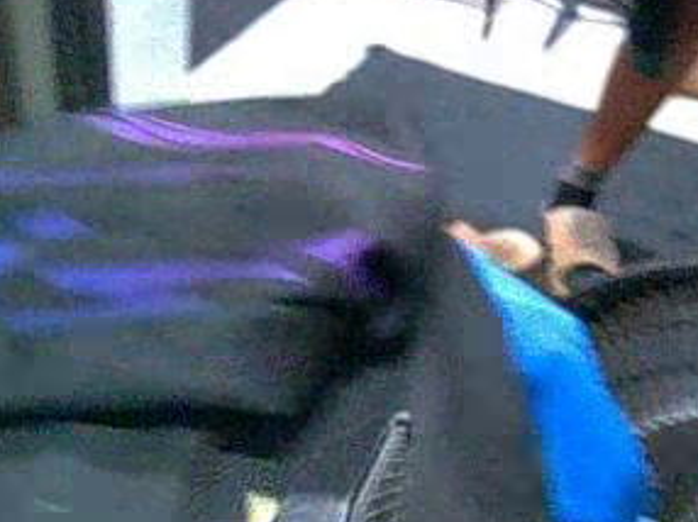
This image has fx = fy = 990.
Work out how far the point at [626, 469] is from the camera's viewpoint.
around 284 millimeters

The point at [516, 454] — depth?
around 225 millimeters

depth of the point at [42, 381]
around 175 millimeters

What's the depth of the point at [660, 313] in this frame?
around 436 millimeters

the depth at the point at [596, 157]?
around 1374 millimeters

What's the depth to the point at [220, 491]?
around 179 millimeters

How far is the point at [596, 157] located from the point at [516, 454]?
around 1206 millimeters

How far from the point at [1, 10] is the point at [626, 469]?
around 962 millimeters

